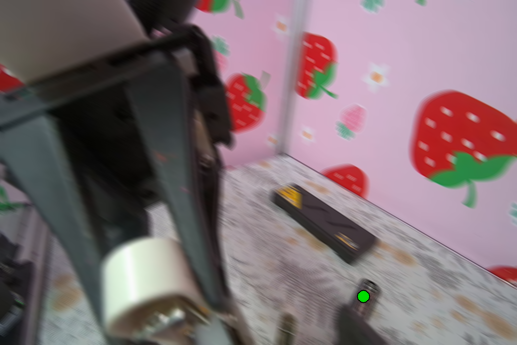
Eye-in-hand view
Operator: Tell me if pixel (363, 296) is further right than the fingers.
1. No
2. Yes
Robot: 2
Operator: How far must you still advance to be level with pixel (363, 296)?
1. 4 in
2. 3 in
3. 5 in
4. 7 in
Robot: 4
